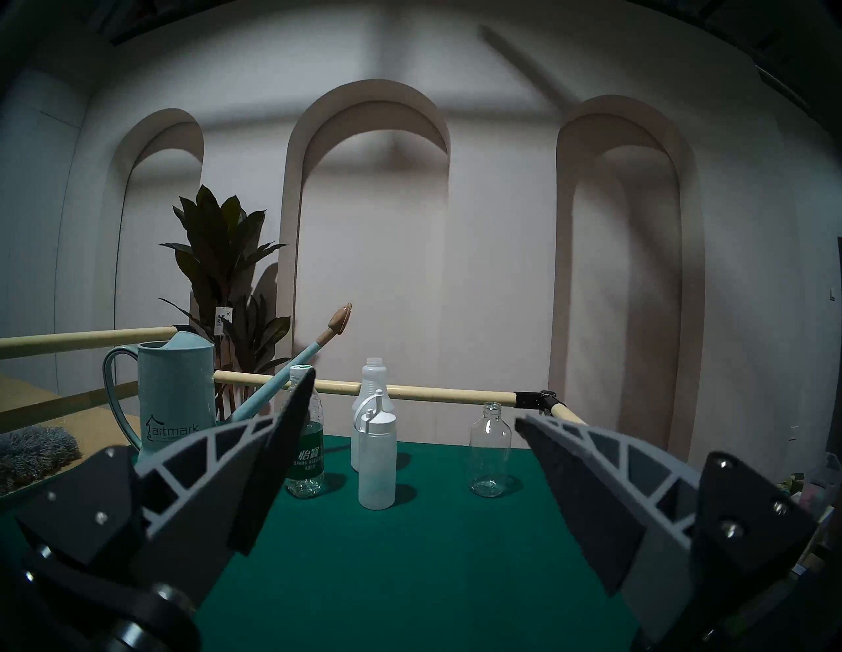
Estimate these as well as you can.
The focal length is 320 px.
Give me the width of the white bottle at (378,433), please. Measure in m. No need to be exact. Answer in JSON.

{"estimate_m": 0.05}

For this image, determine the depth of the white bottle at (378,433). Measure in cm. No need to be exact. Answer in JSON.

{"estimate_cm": 41}

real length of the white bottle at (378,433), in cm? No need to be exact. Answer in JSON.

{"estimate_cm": 16}

